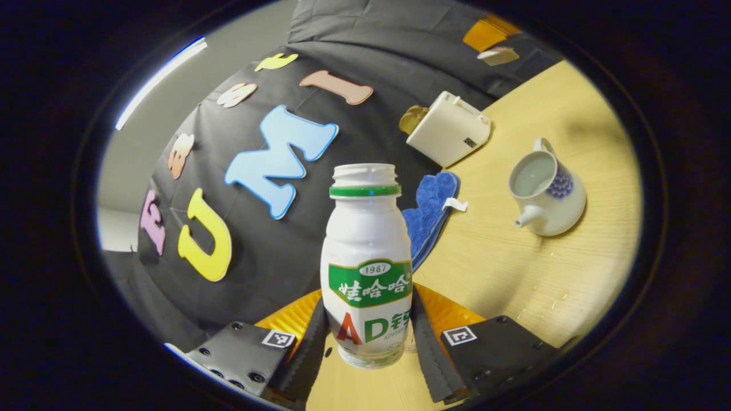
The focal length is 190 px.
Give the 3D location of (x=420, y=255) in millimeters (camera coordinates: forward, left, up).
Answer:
(340, -106, -106)

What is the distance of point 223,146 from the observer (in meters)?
0.531

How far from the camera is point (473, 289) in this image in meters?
0.187

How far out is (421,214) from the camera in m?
0.401

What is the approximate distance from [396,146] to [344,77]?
0.447 m

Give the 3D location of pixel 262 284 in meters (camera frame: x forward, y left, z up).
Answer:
(0.498, 0.353, -0.294)

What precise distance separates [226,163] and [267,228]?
13.53 inches

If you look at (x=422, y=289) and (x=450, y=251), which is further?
(x=450, y=251)

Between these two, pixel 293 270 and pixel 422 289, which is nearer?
pixel 422 289

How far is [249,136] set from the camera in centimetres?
53.9

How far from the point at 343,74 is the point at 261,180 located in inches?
24.12

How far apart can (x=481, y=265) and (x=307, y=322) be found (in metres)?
0.227

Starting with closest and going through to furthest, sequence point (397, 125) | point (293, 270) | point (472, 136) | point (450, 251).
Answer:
1. point (450, 251)
2. point (472, 136)
3. point (293, 270)
4. point (397, 125)

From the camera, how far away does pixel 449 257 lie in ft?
0.931

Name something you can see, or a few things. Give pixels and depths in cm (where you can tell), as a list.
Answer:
- table [513,274]: 14.2 cm
- lidless teapot [546,194]
- uncapped water bottle [367,268]

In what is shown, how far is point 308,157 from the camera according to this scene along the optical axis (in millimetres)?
542

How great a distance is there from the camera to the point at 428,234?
34.2 centimetres

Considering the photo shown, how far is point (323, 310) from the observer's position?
10.0cm
